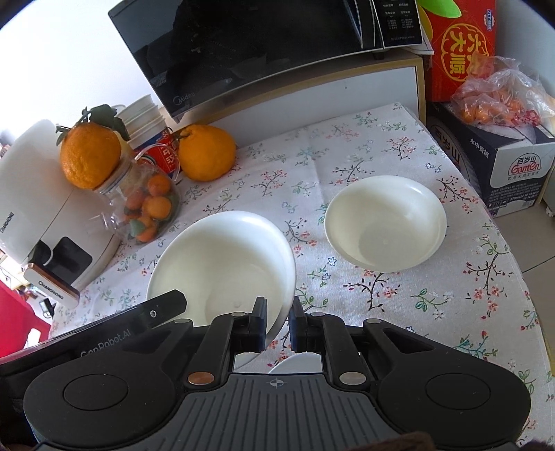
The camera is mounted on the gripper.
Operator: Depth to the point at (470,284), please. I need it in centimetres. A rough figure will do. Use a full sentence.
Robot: The z-distance from the camera to the point at (470,284) is 19 centimetres.
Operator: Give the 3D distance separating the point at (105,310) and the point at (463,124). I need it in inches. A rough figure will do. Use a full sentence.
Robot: Going straight from the point at (105,310) to the point at (463,124) covers 31 inches.
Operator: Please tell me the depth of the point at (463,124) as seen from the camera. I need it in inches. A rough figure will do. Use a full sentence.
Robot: The distance from the camera to the point at (463,124) is 17 inches.
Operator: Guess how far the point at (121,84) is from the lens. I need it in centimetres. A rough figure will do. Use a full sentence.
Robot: The estimated depth of the point at (121,84) from the camera is 53 centimetres.
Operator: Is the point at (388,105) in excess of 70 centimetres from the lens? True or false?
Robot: False.
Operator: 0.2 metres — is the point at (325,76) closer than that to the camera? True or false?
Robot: False.
